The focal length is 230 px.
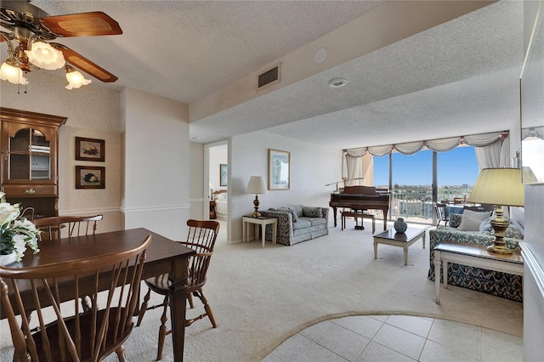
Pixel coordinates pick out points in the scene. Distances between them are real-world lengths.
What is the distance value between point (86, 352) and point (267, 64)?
2691mm

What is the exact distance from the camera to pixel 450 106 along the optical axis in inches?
155

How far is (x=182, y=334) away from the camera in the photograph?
1.51 m

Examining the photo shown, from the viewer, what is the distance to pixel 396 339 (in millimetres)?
1906

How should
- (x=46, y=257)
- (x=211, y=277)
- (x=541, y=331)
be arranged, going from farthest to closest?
(x=211, y=277)
(x=46, y=257)
(x=541, y=331)

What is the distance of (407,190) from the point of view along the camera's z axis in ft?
25.1

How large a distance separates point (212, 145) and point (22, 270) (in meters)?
4.92

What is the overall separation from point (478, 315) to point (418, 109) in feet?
10.6

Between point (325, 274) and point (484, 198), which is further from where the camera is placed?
point (325, 274)

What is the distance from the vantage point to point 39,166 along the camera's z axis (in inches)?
104

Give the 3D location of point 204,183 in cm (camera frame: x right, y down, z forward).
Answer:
(-170, 7, 589)

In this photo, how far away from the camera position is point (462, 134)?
19.9 ft

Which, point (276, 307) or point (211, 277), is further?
point (211, 277)

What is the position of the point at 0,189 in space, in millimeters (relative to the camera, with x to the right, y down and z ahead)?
(-2748, 82, 2363)

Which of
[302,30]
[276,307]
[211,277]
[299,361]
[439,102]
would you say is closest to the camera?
[299,361]

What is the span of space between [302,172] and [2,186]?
5.66 metres

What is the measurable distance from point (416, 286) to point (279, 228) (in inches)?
101

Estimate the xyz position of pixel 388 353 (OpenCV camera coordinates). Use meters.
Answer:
(0.87, 1.30, 1.76)

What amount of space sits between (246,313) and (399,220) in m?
3.13

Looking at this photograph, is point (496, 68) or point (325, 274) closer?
point (496, 68)

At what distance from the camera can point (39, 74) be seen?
2.85 meters

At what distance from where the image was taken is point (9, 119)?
95.4 inches

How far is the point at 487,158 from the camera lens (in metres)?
5.98
